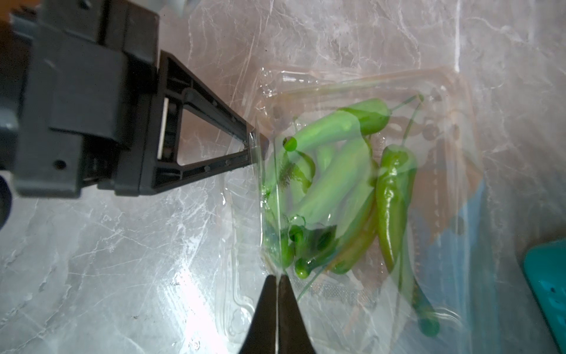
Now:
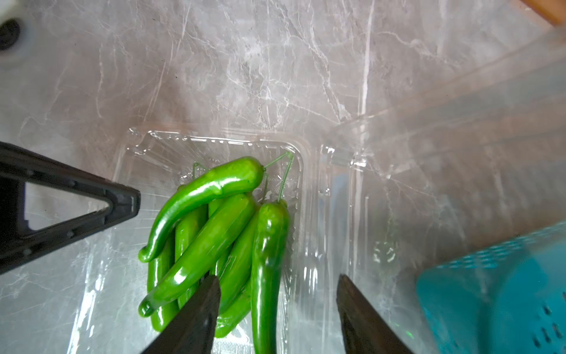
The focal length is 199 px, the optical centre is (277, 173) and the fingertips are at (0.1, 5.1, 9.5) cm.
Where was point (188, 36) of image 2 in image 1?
[276, 12]
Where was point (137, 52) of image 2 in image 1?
[225, 25]
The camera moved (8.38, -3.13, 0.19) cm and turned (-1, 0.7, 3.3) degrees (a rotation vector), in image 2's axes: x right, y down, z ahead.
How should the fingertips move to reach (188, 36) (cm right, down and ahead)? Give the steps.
Match in image 1: (276, 12)
Lens distortion: small
With the camera's turn undone = (276, 12) rotated by (1, -0.7, -3.3) degrees = (264, 7)
Shift in x = 264 − 188 = 76 px
Pixels from centre = 264 − 277 = -13 px
Depth = (focal length × move right − pixels from centre × move ahead) / shift = (199 × 8.38 − (-13) × 0.19) / 76 = (1667.62 − (-2.47)) / 76 = 1670.09 / 76 = 22.0 cm
Right of the camera ≈ -9.8 cm
Down from the camera ≈ -14.2 cm
From the fingertips = (right, down, depth) − fingertips = (-9.8, -14.2, 22.0) − (0.1, 5.1, 9.5) = (-9.9, -19.3, 12.5) cm
Between the fingers? no
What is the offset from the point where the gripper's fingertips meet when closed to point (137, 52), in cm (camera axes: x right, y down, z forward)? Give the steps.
Match in image 1: (225, 25)
Lens distortion: small
With the camera's turn undone = (225, 25) rotated by (1, -0.7, -3.3) degrees = (213, 22)
Shift in x = 213 − 137 = 76 px
Pixels from centre = 213 − 277 = -64 px
Depth = (focal length × move right − pixels from centre × move ahead) / shift = (199 × 8.38 − (-64) × 0.19) / 76 = (1667.62 − (-12.16)) / 76 = 1679.78 / 76 = 22.1 cm
Right of the camera ≈ -15.6 cm
Down from the camera ≈ -12.6 cm
From the fingertips = (right, down, depth) − fingertips = (-15.6, -12.6, 22.1) − (0.1, 5.1, 9.5) = (-15.7, -17.7, 12.6) cm
Between the fingers? no
